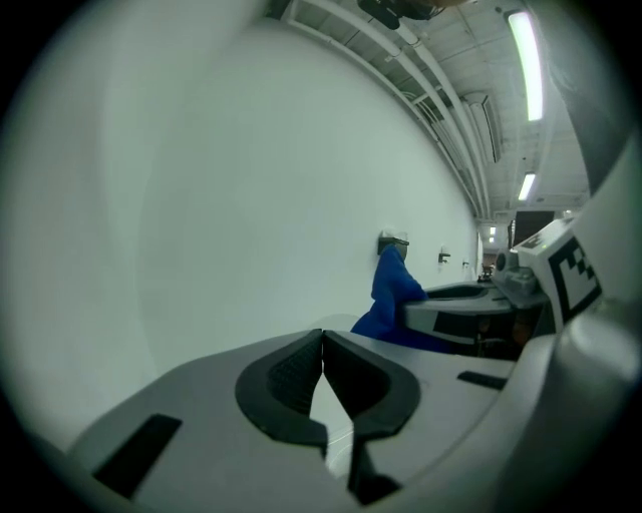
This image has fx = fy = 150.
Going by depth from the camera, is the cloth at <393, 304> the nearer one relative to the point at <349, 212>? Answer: yes
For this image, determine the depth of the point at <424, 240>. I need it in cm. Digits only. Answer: 119.1
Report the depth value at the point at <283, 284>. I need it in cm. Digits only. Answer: 56.3
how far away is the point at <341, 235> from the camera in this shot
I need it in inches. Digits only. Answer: 27.3
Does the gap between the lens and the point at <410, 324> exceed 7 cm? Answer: yes
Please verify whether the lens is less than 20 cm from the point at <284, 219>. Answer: no
